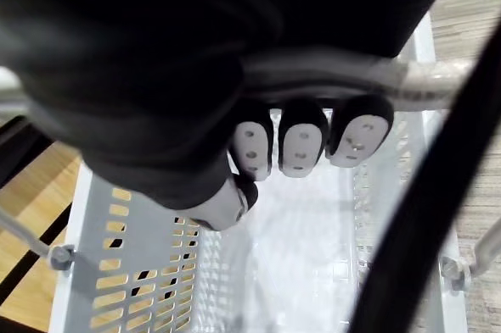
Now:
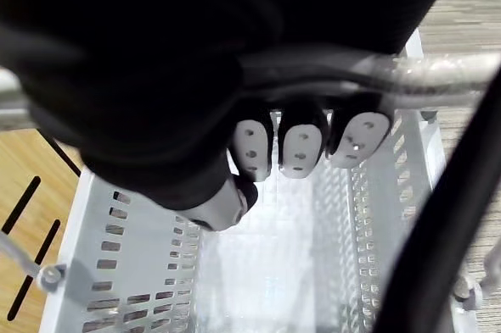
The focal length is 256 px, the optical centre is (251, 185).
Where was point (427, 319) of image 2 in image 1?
on the gripper
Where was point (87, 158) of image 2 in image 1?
on the gripper
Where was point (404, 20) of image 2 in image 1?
on the gripper
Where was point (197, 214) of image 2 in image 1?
on the gripper
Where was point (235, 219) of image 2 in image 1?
on the gripper
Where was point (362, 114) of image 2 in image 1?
on the gripper
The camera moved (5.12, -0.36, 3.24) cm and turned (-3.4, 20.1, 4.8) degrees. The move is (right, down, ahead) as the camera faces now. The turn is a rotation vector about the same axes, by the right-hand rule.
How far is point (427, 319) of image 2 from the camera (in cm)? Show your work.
Match in image 1: it moves with the camera, so can't triangulate
Estimated depth ≈ 5.9 cm
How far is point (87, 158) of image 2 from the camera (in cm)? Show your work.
Match in image 1: it moves with the camera, so can't triangulate
Estimated depth ≈ 6.3 cm
